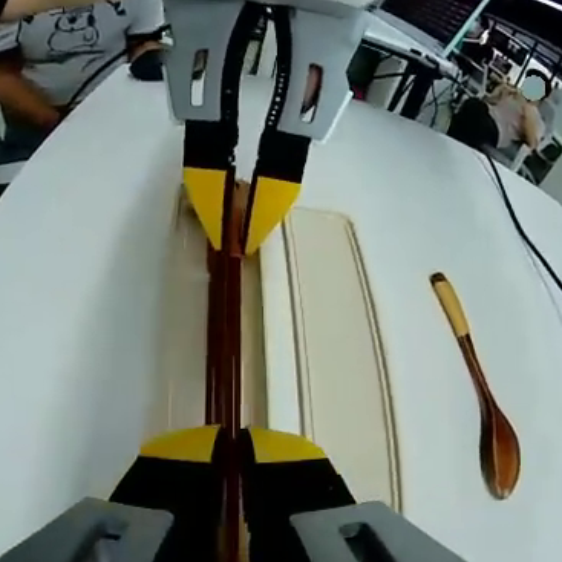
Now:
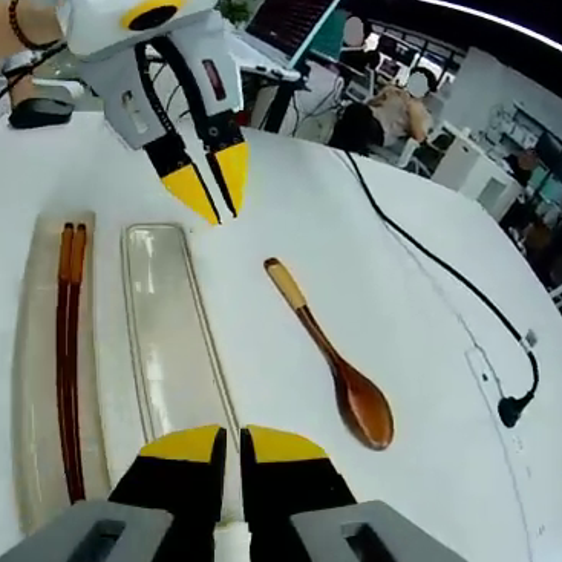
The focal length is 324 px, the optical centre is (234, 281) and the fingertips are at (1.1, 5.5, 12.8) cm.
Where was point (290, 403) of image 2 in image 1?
[442, 440]
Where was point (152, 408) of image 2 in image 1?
[315, 424]
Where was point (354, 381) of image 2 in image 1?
[499, 426]
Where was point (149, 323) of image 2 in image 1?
[317, 328]
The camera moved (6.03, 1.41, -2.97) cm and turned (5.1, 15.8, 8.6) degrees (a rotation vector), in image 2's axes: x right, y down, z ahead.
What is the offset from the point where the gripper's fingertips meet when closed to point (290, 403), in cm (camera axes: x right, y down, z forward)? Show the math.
Match in image 1: (442, 440)
Lens distortion: too large to triangulate
Depth by eye ≈ 20.1 cm
Right of the camera ≈ 3.7 cm
Down from the camera ≈ 8.1 cm
Offset = (right, down, depth) - fingertips = (3.7, 8.1, 20.1) - (1.1, 5.5, 12.8) = (2.6, 2.6, 7.3) cm
Is that point where the fingertips would close? no
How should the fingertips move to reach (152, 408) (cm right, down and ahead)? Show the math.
Match in image 1: (315, 424)
Lens distortion: too large to triangulate
Depth by eye ≈ 17.5 cm
Right of the camera ≈ -4.8 cm
Down from the camera ≈ 7.4 cm
Offset = (right, down, depth) - fingertips = (-4.8, 7.4, 17.5) - (1.1, 5.5, 12.8) = (-5.9, 1.9, 4.7) cm
Is that point where the fingertips would close? no
